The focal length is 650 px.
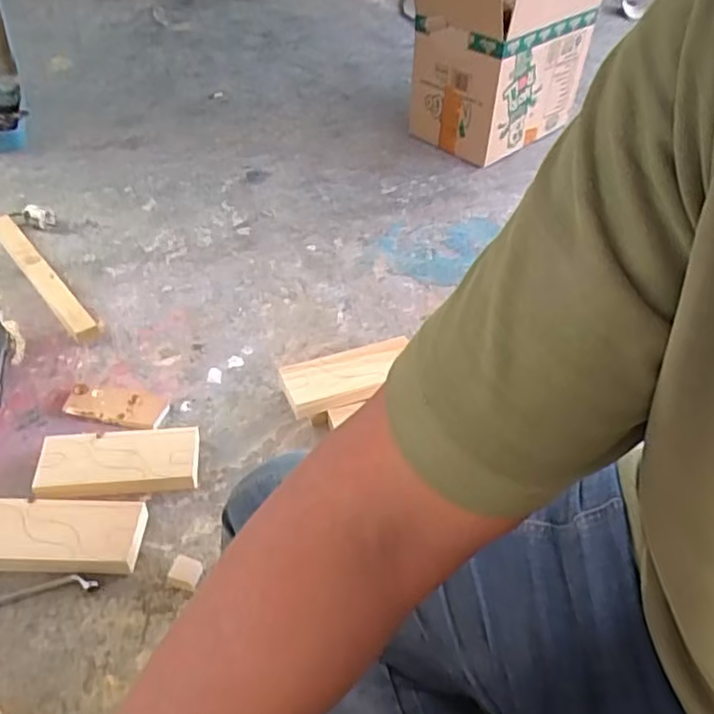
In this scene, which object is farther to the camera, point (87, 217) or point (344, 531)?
point (87, 217)

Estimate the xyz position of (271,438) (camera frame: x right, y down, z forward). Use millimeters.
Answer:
(-107, 102, 805)

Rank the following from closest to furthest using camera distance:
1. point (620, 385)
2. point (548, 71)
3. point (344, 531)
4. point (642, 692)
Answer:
point (620, 385)
point (344, 531)
point (642, 692)
point (548, 71)

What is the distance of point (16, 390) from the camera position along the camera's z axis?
85.9cm

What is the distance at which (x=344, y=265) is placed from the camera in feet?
3.43

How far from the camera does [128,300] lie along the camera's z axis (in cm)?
99.5

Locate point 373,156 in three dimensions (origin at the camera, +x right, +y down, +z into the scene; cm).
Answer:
(3.2, -38.7, 126.1)

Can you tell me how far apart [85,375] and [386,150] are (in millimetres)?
728

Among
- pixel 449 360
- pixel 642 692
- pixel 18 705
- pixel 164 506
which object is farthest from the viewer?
pixel 164 506

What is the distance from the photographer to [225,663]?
0.975 ft

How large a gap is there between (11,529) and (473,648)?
50.2 cm

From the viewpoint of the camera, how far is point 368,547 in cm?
29.7

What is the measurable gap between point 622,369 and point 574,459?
43 millimetres

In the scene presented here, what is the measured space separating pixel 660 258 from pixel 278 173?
1116mm

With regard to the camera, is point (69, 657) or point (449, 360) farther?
point (69, 657)

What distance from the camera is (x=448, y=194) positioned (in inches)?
46.32

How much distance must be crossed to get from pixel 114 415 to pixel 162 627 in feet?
0.96

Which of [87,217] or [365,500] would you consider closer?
[365,500]

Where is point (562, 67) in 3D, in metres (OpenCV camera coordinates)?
(0.361, -0.509, 1.154)

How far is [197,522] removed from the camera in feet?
2.35

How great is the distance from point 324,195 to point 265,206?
10.9 centimetres

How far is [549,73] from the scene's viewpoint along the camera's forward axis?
1143mm

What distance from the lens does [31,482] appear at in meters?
0.75
